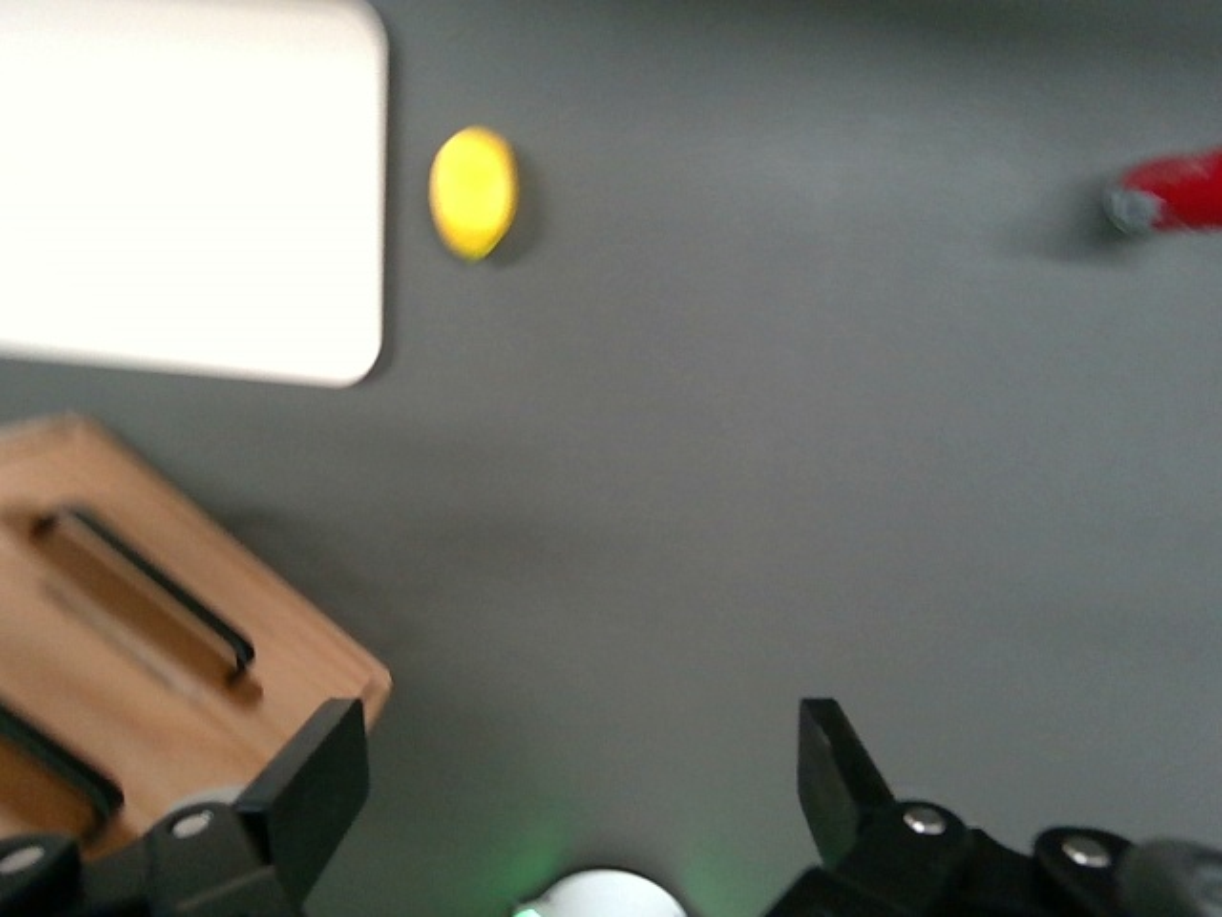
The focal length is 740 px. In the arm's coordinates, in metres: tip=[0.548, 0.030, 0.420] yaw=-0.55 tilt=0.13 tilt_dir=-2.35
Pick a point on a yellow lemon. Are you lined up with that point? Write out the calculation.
Yellow lemon: pixel (472, 180)
Going straight down, the gripper lands at: (625, 384)
Error right in the image ≈ -0.100 m
Error up in the image ≈ 0.148 m
Image right, in the arm's axes = (cos(yaw), sin(yaw)) = (cos(-0.55), sin(-0.55)) = (0.853, -0.523)
Image up, in the arm's axes = (-sin(yaw), cos(yaw)) = (0.523, 0.853)
Move = error right · image right + error up · image up = -0.100 · (0.853, -0.523) + 0.148 · (0.523, 0.853) = (-0.008, 0.179) m
Target = tip + move = (0.548, 0.030) + (-0.008, 0.179) = (0.540, 0.209) m
Distance to move = √((-0.008)² + 0.179²) = 0.179 m
Lined up (within 0.02 m)? 0.179 ≥ 0.02, so no
